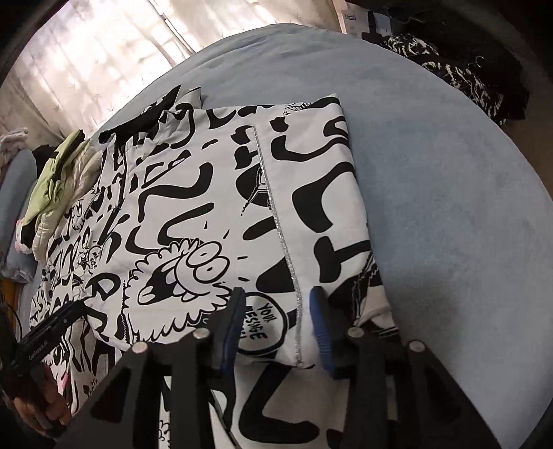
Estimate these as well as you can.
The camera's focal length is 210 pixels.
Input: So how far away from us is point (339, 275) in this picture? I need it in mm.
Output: ~114 millimeters.
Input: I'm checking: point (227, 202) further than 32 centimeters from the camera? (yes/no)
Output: No.
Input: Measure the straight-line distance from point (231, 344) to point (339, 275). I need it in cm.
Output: ~6.8 centimeters.
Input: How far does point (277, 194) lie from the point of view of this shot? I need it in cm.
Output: ~15.8 centimeters.
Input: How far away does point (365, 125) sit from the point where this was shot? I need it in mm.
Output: ~173 millimeters.
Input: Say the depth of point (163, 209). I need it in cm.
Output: ~20.3 centimeters.
